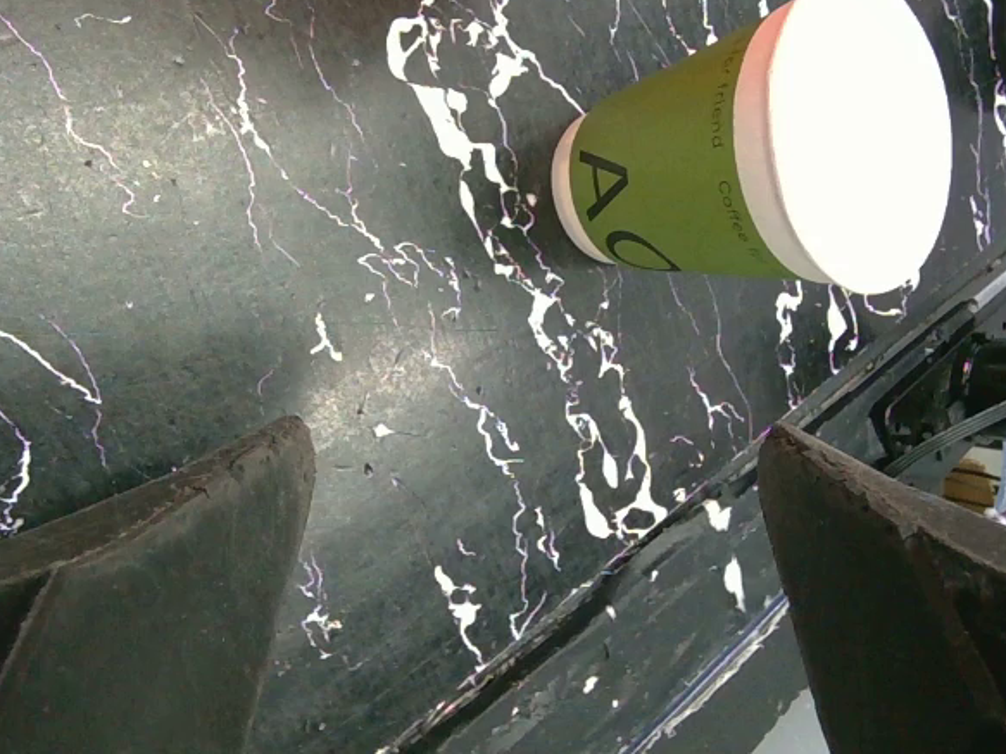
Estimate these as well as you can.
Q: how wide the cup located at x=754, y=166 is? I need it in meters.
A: ~0.08 meters
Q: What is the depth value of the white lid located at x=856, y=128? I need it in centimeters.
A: ~20 centimeters
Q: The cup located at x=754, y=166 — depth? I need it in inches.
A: ~7 inches
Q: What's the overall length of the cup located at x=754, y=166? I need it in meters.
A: ~0.11 meters
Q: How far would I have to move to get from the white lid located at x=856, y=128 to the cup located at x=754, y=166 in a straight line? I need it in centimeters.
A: ~3 centimeters
